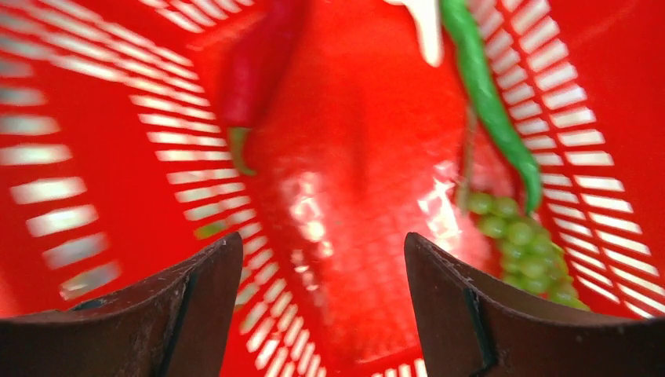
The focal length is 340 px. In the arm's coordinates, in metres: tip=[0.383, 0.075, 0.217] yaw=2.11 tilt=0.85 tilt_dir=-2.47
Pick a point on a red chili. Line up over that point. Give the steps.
Red chili: pixel (259, 71)
Spot straight below the gripper: (353, 206)
Offset right in the image ≈ -0.085 m
Offset up in the image ≈ 0.124 m
Image right, in the arm's axes = (cos(yaw), sin(yaw)) = (cos(2.11), sin(2.11)) = (-0.513, 0.858)
Image up, in the arm's axes = (-sin(yaw), cos(yaw)) = (-0.858, -0.513)
Move = offset right * image right + offset up * image up = -0.085 * (-0.513, 0.858) + 0.124 * (-0.858, -0.513) = (-0.063, -0.137) m
Goal = tip + move = (0.383, 0.075) + (-0.063, -0.137) = (0.320, -0.062) m
Distance to move = sqrt((-0.063)^2 + (-0.137)^2) = 0.151 m
Lined up to begin with (within 0.02 m)? 0.151 >= 0.02, so no
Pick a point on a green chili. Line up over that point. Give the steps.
Green chili: pixel (486, 102)
Spot straight below the gripper: (353, 206)
Offset right in the image ≈ 0.118 m
Offset up in the image ≈ 0.095 m
Image right, in the arm's axes = (cos(yaw), sin(yaw)) = (cos(2.11), sin(2.11)) = (-0.513, 0.858)
Image up, in the arm's axes = (-sin(yaw), cos(yaw)) = (-0.858, -0.513)
Move = offset right * image right + offset up * image up = 0.118 * (-0.513, 0.858) + 0.095 * (-0.858, -0.513) = (-0.142, 0.053) m
Goal = tip + move = (0.383, 0.075) + (-0.142, 0.053) = (0.241, 0.128) m
Distance to move = sqrt((-0.142)^2 + 0.053^2) = 0.152 m
Lined up to begin with (within 0.02 m)? 0.152 >= 0.02, so no
